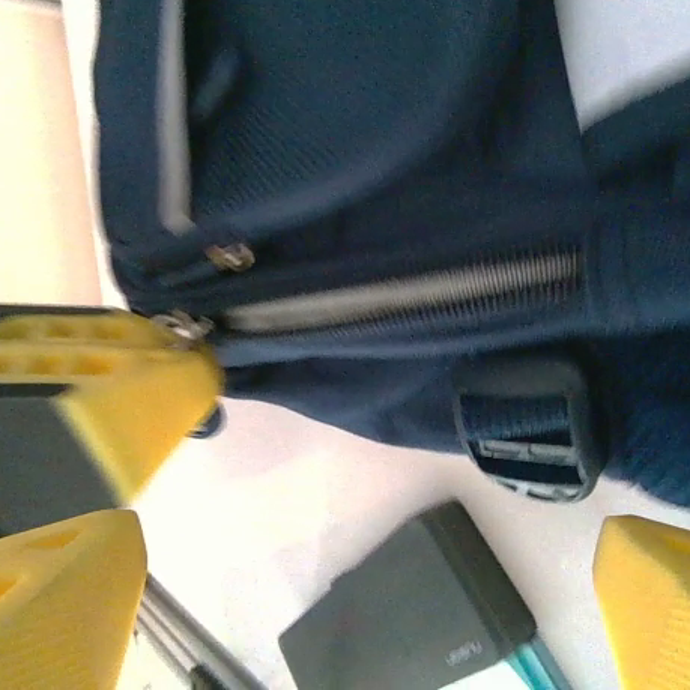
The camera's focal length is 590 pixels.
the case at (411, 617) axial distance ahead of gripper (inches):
4.6
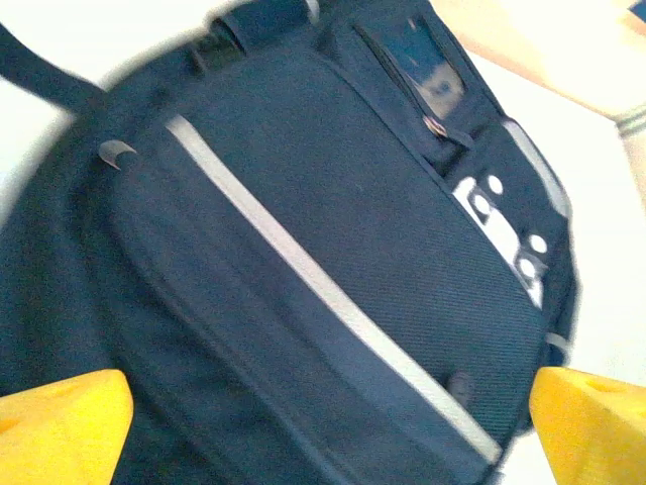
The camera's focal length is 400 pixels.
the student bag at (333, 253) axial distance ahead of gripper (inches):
4.1
